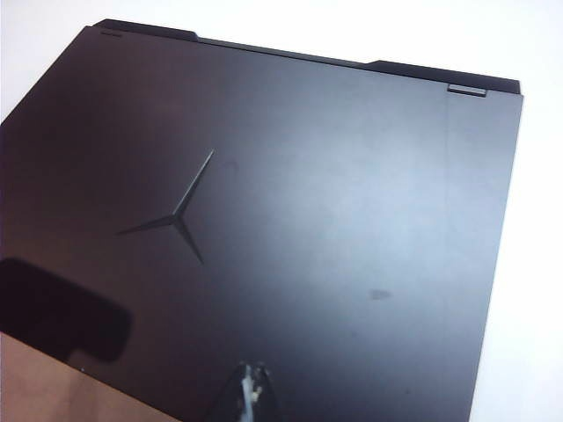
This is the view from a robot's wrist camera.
1. What lateral offset do the fingertips have to make up to be aligned with the lid at pixel 290,220, in centimetres?
right: 0.9
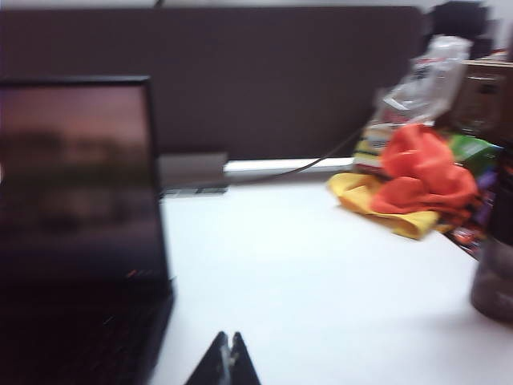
2. What lateral offset do the fingertips have to make up to be aligned with the dark container at pixel 492,280, in centimetres?
right: 26.0
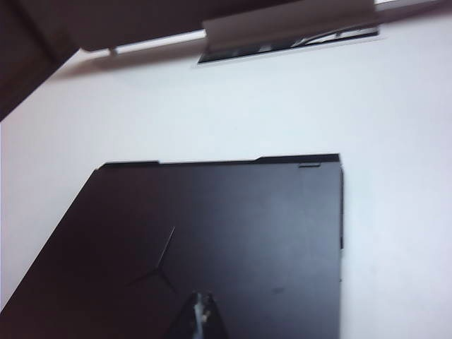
3. What lateral offset do the fingertips have to make up to be aligned with the lid at pixel 234,241, in centimetres?
right: 0.9
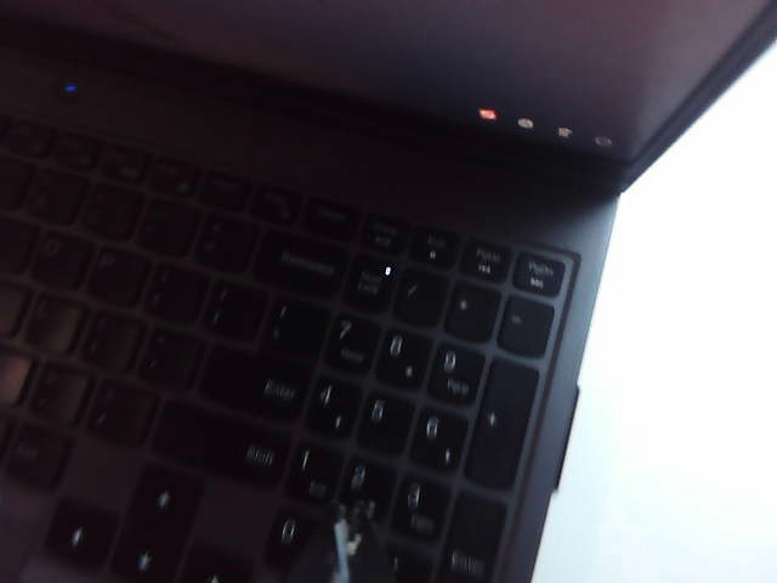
4. What lateral offset do the fingertips have to make up to be aligned with the keypad at pixel 401,414, in centimetres?
right: 0.9
